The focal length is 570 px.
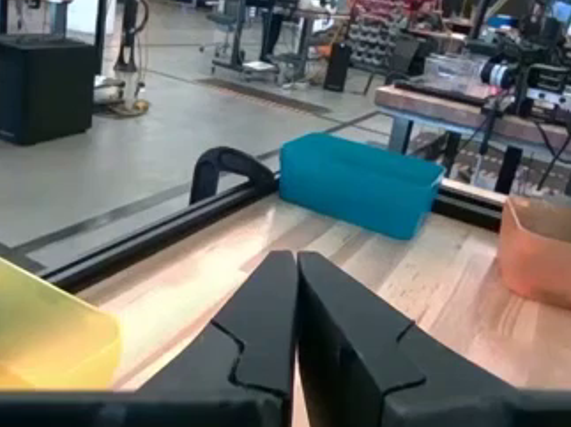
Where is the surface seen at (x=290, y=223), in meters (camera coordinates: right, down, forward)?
(0.005, 0.010, 0.640)

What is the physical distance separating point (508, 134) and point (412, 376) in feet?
5.726

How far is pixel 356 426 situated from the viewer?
69 millimetres

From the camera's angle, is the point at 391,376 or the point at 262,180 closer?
the point at 391,376

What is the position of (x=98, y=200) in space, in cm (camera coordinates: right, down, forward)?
(-91.1, -6.5, 273.0)

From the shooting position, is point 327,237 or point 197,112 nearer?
point 327,237

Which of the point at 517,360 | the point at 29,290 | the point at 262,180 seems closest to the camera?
the point at 29,290

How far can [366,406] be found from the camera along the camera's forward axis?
0.065 meters

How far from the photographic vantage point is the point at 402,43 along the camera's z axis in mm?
5466

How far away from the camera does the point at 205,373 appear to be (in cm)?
6.3

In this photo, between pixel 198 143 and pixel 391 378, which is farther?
pixel 198 143

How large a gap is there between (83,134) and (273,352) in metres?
3.843

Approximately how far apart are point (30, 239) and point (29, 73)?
4.250 ft

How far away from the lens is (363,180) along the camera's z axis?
0.654m

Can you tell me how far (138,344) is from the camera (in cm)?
38.8

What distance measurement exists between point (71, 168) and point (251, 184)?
2.639 metres

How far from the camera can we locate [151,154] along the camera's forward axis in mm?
3533

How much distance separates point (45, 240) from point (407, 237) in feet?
6.472

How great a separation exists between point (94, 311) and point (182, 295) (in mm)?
156

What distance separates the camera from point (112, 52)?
15.363ft

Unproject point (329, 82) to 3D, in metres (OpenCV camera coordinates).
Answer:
(0.439, -1.334, 5.765)

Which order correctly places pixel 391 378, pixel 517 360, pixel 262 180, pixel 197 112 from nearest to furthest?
pixel 391 378 → pixel 517 360 → pixel 262 180 → pixel 197 112

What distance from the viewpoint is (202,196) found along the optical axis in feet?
2.348
